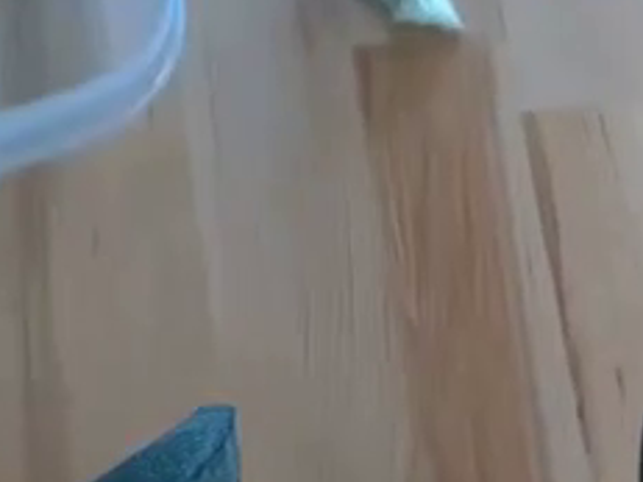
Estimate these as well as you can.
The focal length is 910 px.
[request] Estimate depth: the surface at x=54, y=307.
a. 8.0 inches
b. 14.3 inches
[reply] a
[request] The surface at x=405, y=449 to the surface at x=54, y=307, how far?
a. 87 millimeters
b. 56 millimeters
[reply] a
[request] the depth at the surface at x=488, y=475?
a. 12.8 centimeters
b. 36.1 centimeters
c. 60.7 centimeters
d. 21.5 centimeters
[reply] d
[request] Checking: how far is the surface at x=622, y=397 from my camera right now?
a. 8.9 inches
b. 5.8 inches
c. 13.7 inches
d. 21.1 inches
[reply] a
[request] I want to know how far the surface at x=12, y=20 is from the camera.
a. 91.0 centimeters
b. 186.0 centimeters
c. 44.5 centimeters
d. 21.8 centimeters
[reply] d
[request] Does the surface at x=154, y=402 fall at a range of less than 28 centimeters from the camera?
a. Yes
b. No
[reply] a
